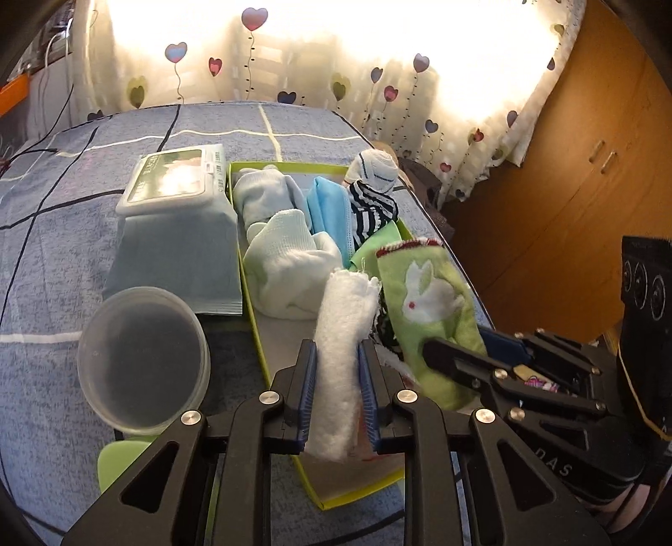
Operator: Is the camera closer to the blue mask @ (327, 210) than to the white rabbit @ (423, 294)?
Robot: no
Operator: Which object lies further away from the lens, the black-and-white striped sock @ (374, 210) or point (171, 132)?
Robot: point (171, 132)
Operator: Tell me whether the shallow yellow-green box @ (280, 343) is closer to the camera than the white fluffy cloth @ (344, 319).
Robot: no
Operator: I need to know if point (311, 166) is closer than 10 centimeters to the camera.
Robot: no
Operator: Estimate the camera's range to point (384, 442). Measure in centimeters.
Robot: 6.5 centimeters
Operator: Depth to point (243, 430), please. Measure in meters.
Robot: 0.062 meters
